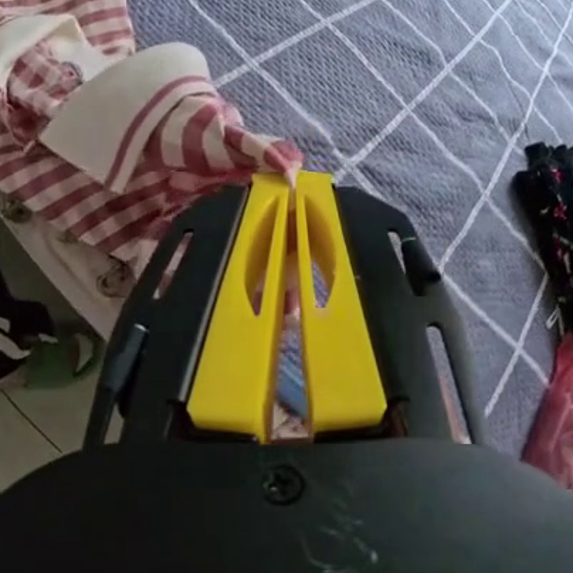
real distance the spot at pixel x=519, y=229 to the spot at pixel x=497, y=318: 5.9 inches
real distance the spot at pixel x=443, y=151 to the spot at pixel x=424, y=529: 21.0 inches
real distance the spot at pixel x=410, y=84 to the spot at pixel x=446, y=80: 3.2 inches
camera range to the spot at pixel x=497, y=318: 19.3 inches
the spot at pixel x=519, y=229 depth estimate: 20.9 inches
measured depth of the spot at pixel x=410, y=84: 19.5 inches
the spot at pixel x=446, y=80 depth estimate: 20.7 inches
